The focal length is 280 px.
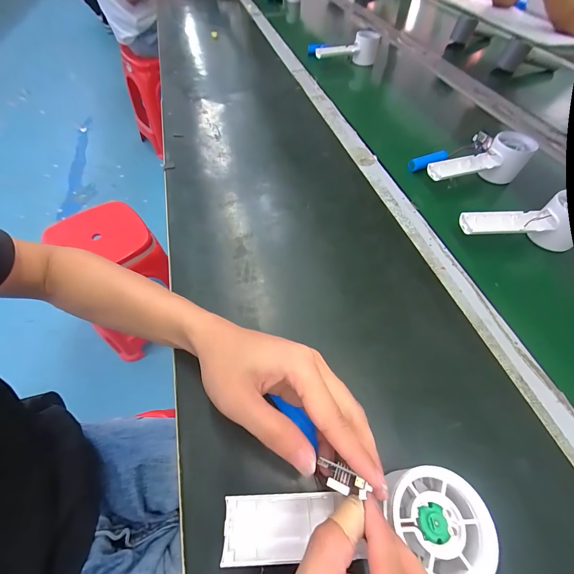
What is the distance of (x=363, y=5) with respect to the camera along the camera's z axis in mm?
1155

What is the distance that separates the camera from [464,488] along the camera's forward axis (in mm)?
178

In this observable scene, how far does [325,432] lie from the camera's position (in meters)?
0.168

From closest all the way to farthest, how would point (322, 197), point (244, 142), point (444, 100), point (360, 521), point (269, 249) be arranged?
point (360, 521), point (269, 249), point (322, 197), point (244, 142), point (444, 100)

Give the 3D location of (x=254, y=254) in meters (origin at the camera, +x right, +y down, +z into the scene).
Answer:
(-0.041, -0.041, 0.354)

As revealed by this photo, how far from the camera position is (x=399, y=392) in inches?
10.70

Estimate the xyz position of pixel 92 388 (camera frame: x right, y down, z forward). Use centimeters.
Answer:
(-71.6, 37.2, 103.6)

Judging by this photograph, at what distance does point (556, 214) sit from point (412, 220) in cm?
16.6

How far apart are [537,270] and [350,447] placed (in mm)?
399

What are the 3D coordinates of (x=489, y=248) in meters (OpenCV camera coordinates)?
(0.288, -0.055, 0.400)

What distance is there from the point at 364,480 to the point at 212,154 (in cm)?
48.2

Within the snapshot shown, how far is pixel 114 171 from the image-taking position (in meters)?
1.457

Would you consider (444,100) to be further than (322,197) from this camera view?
Yes

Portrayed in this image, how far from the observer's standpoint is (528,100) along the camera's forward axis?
1.022 metres

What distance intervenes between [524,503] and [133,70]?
1.790 meters

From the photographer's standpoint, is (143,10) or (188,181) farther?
(143,10)

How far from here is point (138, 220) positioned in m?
0.828

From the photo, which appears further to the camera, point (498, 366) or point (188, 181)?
point (188, 181)

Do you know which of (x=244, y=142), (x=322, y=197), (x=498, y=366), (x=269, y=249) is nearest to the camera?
(x=498, y=366)

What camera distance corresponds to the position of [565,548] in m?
0.201

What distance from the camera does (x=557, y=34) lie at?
37.13 inches

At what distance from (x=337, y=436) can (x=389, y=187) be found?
378 millimetres

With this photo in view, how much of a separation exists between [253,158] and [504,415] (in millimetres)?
461
